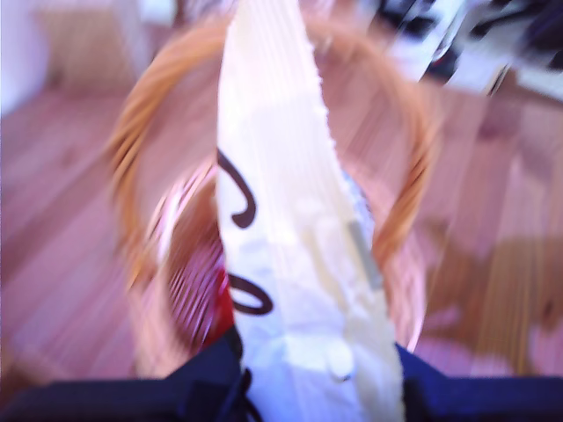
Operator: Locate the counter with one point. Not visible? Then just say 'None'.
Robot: None
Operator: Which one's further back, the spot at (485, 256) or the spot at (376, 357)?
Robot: The spot at (485, 256)
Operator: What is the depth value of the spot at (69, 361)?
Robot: 13.5 inches
